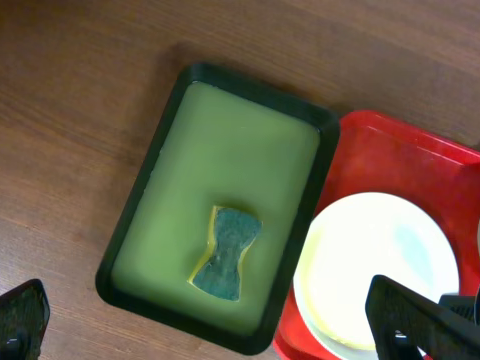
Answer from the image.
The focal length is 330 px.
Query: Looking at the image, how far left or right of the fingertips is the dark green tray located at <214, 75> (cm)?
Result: Right by 0.5 centimetres.
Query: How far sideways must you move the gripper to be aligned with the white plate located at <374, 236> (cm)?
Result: Right by 19.2 centimetres.
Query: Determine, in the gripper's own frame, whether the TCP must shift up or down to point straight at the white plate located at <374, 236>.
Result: Down.
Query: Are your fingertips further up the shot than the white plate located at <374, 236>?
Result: No.
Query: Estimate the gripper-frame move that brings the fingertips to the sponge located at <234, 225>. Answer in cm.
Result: Right by 2.7 centimetres, then down by 13.0 centimetres, then forward by 22.9 centimetres.
